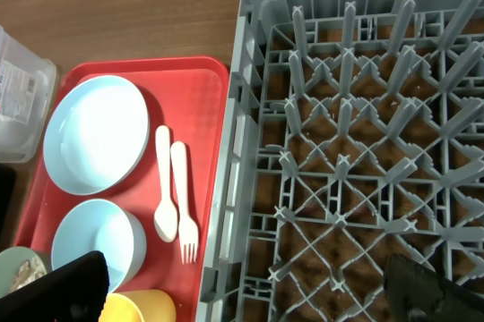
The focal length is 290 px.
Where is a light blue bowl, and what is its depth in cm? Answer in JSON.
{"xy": [99, 227], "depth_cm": 39.0}
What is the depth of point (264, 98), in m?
0.371
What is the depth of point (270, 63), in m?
0.378
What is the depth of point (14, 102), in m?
0.429
